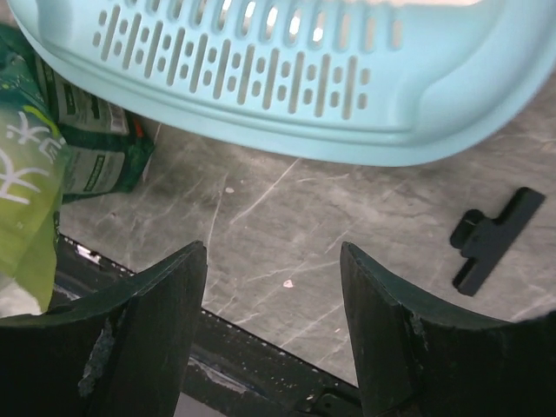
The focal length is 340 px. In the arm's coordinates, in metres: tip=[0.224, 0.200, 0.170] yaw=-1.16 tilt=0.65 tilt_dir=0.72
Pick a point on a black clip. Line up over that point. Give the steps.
Black clip: at (483, 239)
Where the gripper would land: (322, 182)
Offset right in the picture ≈ 0.131 m
Offset up in the picture ≈ -0.038 m
Picture right, in the arm's axes = (cos(yaw), sin(yaw)) = (cos(-1.16), sin(-1.16)) = (0.399, -0.917)
Picture up, in the arm's axes = (-sin(yaw), cos(yaw)) = (0.917, 0.399)
Move = offset right * picture right + offset up * picture up = 0.131 * (0.399, -0.917) + (-0.038) * (0.917, 0.399) = (0.017, -0.135) m
Target = tip + move = (0.224, 0.200) + (0.017, -0.135) = (0.241, 0.065) m
Length of the move = sqrt(0.017^2 + (-0.135)^2) = 0.136 m
Lined up already (within 0.02 m)? 0.136 >= 0.02, so no
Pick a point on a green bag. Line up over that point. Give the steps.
Green bag: at (36, 154)
Where the gripper would land: (322, 182)
Offset right in the picture ≈ -0.151 m
Offset up in the picture ≈ 0.035 m
Picture right, in the arm's axes = (cos(yaw), sin(yaw)) = (cos(-1.16), sin(-1.16)) = (0.399, -0.917)
Picture up, in the arm's axes = (-sin(yaw), cos(yaw)) = (0.917, 0.399)
Move = offset right * picture right + offset up * picture up = -0.151 * (0.399, -0.917) + 0.035 * (0.917, 0.399) = (-0.028, 0.152) m
Target = tip + move = (0.224, 0.200) + (-0.028, 0.152) = (0.196, 0.352) m
Length of the move = sqrt((-0.028)^2 + 0.152^2) = 0.155 m
Lined up already (within 0.02 m)? 0.155 >= 0.02, so no
